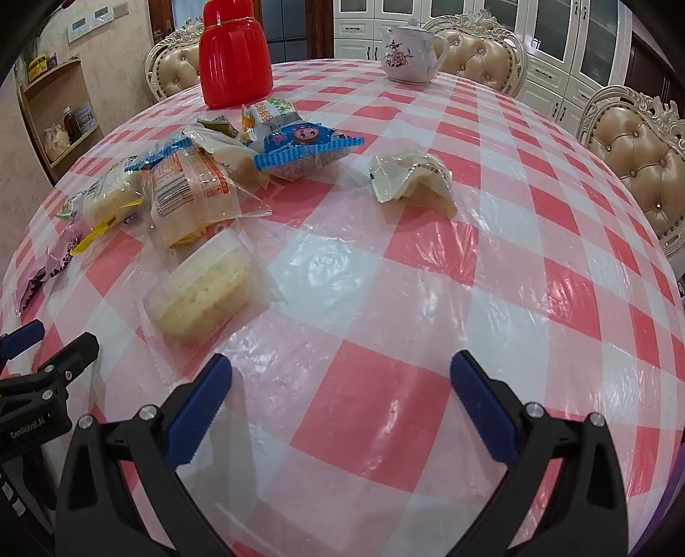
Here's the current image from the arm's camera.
Operator: How far from the camera would you say the point at (215, 271) is, in cm?
Robot: That's 12.1 cm.
Operator: How much farther from the camera is the point at (258, 92) than the point at (345, 212), in cm?
Robot: About 18.8 cm.
Operator: how much behind the point at (560, 256) is the point at (479, 196)
Measure in cm.
Robot: My estimate is 3.7 cm.
Operator: How far is the point at (253, 390) from where the picture was taken, in cm?
Robot: About 10.8 cm from the camera.
Operator: Estimate the distance between the camera and the point at (475, 487). Measure in cm.
Robot: Estimated at 7.7 cm.
